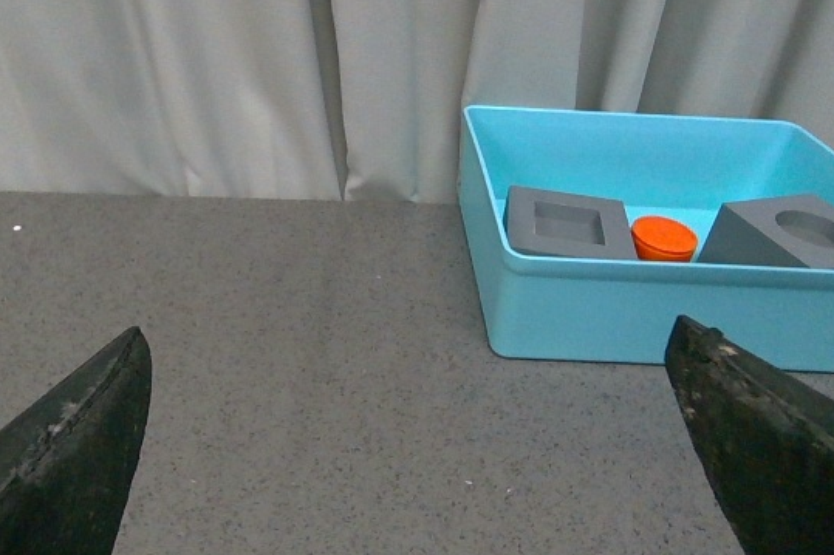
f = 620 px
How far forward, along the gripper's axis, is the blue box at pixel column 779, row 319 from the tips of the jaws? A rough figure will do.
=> Approximately 25 centimeters.
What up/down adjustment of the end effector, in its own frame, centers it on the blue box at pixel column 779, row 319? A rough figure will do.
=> Down 20 centimeters.
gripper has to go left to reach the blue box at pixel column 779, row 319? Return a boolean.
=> false
